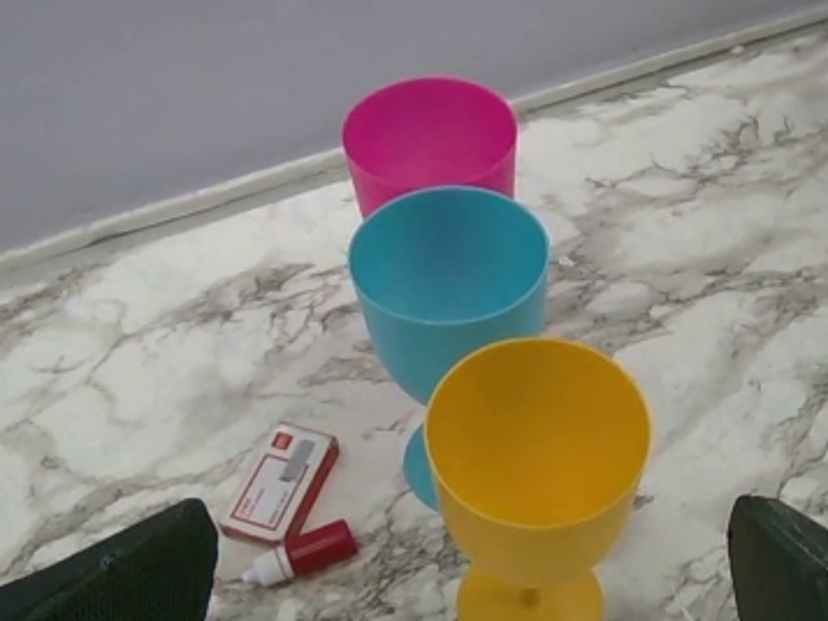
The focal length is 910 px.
Of right or left, which half of the picture contains the small red-and-white box near <267, 510>?
left

Placing a thin print of this photo face up on a lightbox and looking down, which side would the small red-and-white box near <267, 510> appear on: right or left?
left

After giving the photo a quarter turn to the left, is the gripper below or above the red-capped vial near <325, 545>?
above

